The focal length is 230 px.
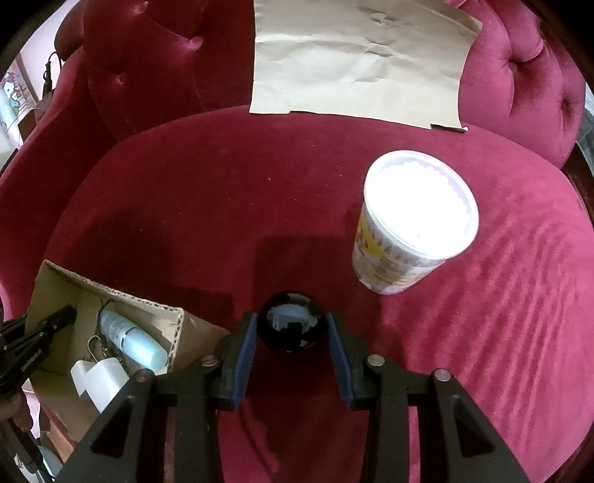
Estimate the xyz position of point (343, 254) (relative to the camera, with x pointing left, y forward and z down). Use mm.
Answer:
(-37, 169, -2)

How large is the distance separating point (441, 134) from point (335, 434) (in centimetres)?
33.8

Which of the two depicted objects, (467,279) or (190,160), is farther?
(190,160)

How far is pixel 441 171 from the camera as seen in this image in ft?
0.314

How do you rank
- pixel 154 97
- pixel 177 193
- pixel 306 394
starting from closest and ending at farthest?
pixel 306 394 → pixel 177 193 → pixel 154 97

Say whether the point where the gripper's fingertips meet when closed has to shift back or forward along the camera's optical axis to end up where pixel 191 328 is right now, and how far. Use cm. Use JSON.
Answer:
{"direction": "back", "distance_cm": 2.8}

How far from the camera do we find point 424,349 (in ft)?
0.437

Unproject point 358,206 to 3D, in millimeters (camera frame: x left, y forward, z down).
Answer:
(-55, 185, -43)

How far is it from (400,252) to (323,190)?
0.120m

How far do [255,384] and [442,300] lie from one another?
0.150 metres

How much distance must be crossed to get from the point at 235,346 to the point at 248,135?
0.807 ft

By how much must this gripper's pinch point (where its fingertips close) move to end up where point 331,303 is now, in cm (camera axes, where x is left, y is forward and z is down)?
(-2.5, 2.6, -0.4)

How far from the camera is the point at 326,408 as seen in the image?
125 mm

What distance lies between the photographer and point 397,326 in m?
0.143

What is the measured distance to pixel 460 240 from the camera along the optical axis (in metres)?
0.083

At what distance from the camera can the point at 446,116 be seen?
0.735ft

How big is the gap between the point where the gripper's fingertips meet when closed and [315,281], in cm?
4.1

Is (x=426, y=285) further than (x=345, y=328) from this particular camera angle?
Yes

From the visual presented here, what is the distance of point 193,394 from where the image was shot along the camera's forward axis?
2.26 inches

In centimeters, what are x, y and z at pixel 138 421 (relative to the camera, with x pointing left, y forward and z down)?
(4.6, 4.3, 4.9)

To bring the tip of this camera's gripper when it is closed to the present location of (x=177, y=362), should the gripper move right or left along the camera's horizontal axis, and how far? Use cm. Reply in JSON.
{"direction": "left", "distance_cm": 5.4}

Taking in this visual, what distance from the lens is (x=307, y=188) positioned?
19.9 cm

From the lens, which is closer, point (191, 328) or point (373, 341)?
point (191, 328)

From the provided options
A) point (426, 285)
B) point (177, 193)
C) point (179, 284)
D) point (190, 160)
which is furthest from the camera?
point (190, 160)

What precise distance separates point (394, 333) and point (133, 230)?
0.879 feet

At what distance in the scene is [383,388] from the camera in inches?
2.40

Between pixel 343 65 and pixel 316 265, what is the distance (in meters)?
0.274
